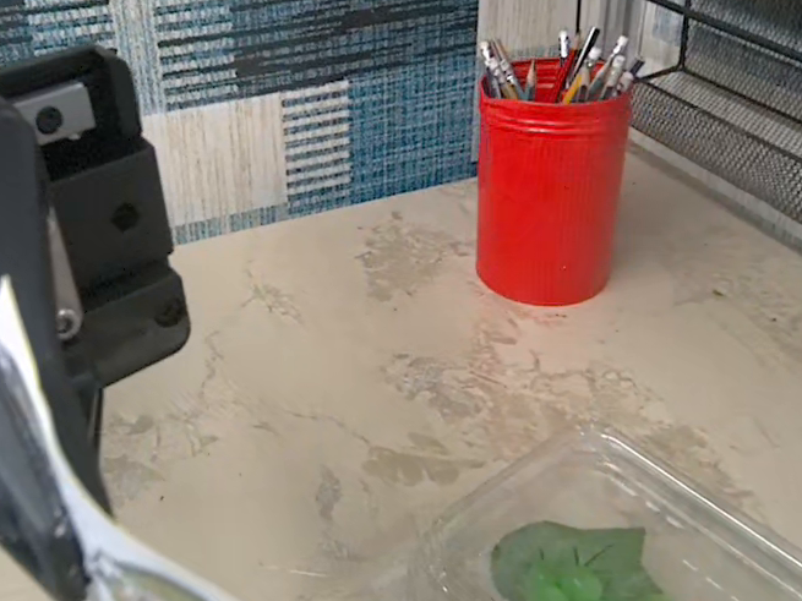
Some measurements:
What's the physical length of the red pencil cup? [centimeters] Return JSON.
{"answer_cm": 15.2}

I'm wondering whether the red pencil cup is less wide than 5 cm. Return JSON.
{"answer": false}

